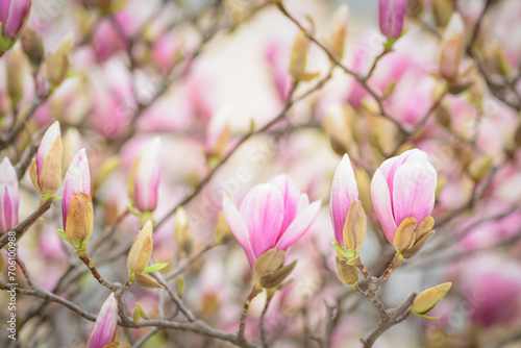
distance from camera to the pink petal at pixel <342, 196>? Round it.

53cm.

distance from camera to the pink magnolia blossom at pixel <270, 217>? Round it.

55cm.

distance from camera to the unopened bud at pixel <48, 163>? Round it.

54cm.

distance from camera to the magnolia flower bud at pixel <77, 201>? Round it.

53cm.

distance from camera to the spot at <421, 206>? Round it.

52cm.

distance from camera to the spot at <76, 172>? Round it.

53cm.

